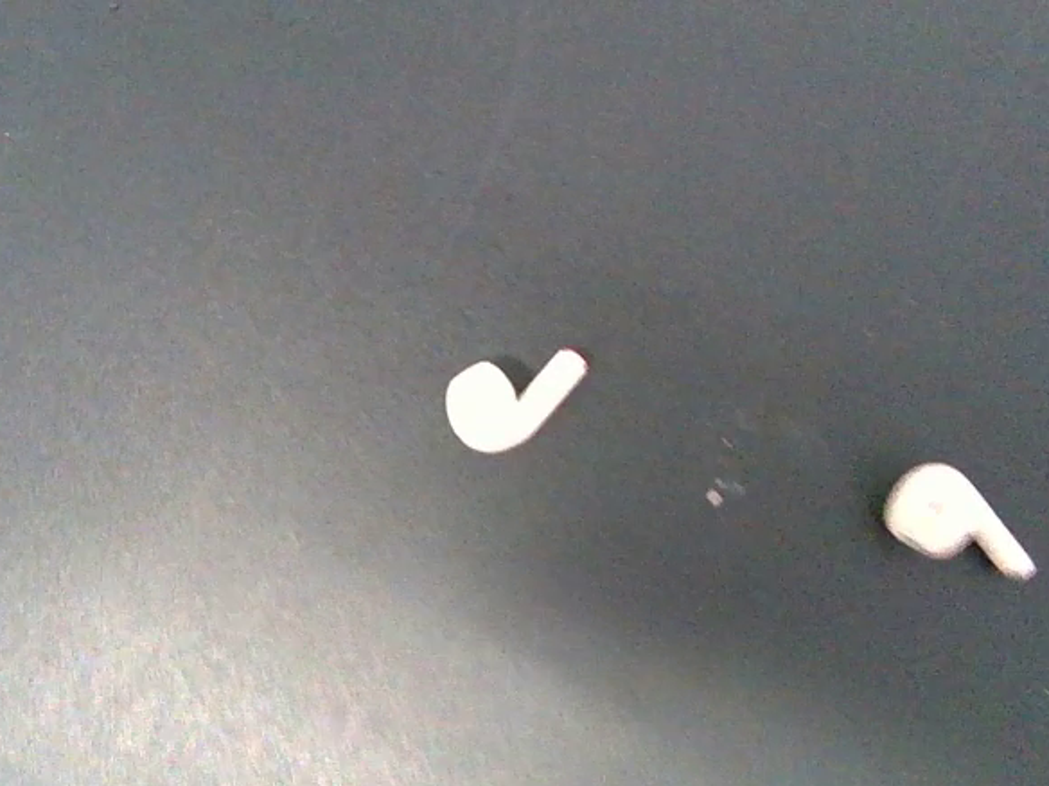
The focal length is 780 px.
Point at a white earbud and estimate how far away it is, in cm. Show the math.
Position in the image: (940, 515)
Opposite edges: (937, 556), (989, 504)
Size in the image = sqrt((989 - 937)^2 + (556 - 504)^2) = 74 px
Actual size ≈ 1.6 cm
Distance from the camera = focal length * actual size / size in the image = 780 * 1.6 / 74 = 16.9 cm
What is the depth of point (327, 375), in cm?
17.8
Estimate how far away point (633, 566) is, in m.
0.17
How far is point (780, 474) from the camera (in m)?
0.17
